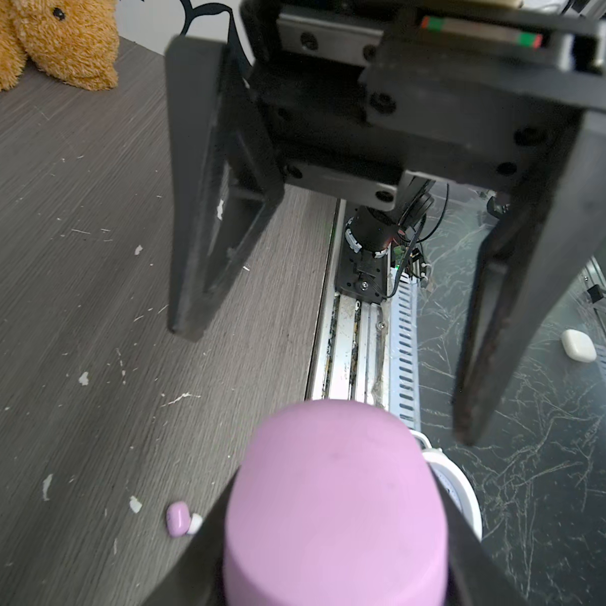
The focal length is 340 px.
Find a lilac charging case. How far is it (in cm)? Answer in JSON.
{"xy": [334, 518], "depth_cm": 6.4}
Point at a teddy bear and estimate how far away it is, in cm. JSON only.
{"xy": [61, 32], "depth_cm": 41.9}
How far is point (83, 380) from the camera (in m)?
0.285
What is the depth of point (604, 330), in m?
0.598
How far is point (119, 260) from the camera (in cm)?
35.4
